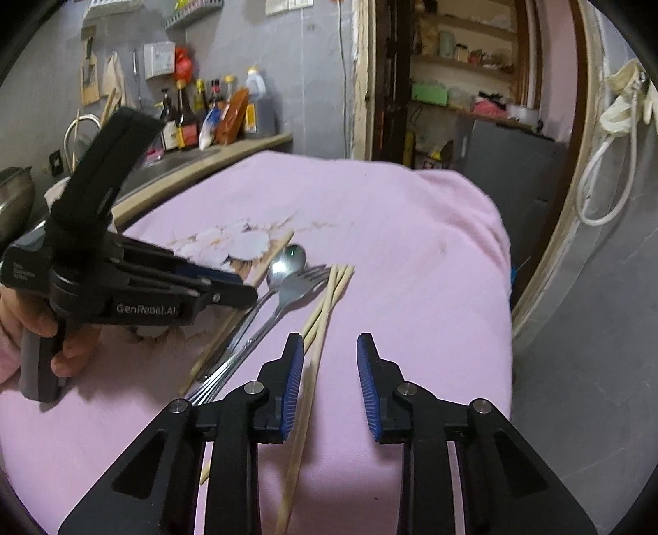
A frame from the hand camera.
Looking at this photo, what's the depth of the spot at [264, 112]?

About 657 millimeters

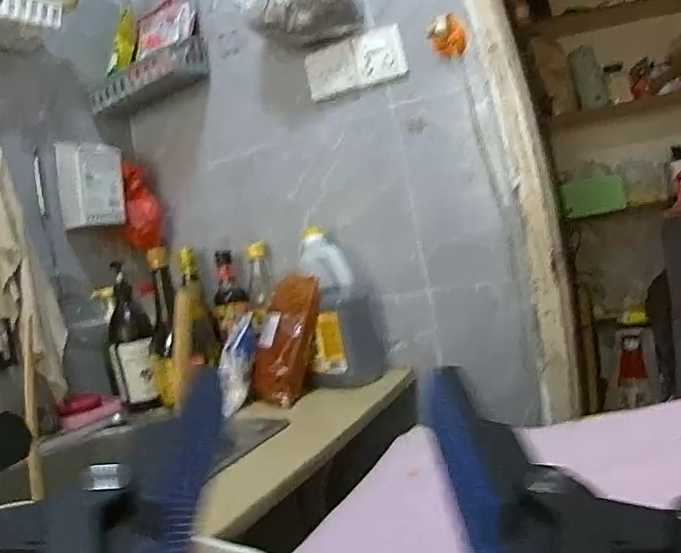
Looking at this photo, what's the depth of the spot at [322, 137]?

About 866 millimeters

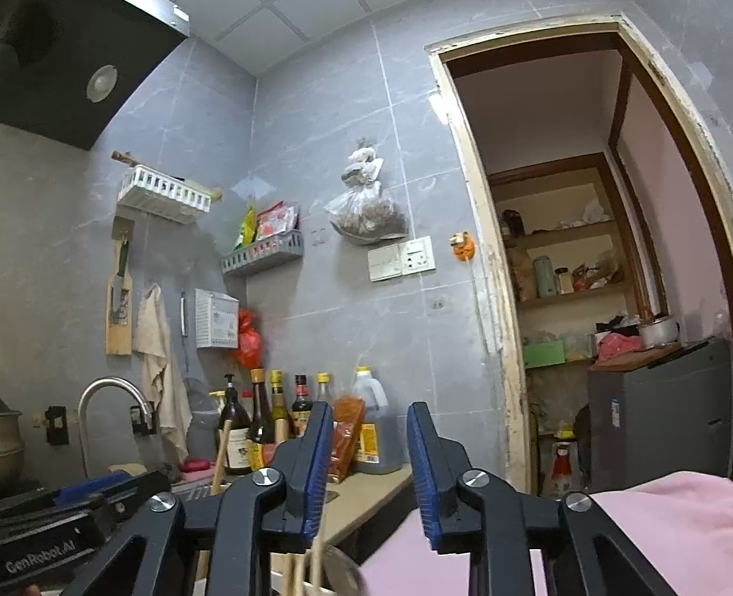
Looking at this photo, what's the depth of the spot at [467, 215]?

About 815 millimeters

